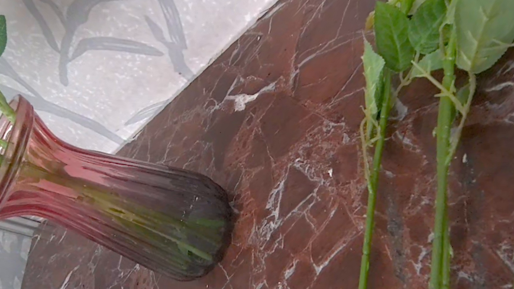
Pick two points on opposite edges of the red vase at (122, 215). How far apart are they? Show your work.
Real span ≈ 21.1 cm
Edge pixels: (0, 163), (221, 258)
Apparent span = √((221 - 0)² + (258 - 163)²) = 241 px
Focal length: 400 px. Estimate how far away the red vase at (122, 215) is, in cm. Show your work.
Depth = focal length × real span / apparent span = 400 × 21.1 / 241 = 35.0 cm
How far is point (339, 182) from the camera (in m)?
0.327
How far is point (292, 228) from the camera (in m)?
0.347
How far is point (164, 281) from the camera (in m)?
0.463
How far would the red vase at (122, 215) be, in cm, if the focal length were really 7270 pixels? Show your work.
Depth = focal length × real span / apparent span = 7270 × 21.1 / 241 = 636.5 cm
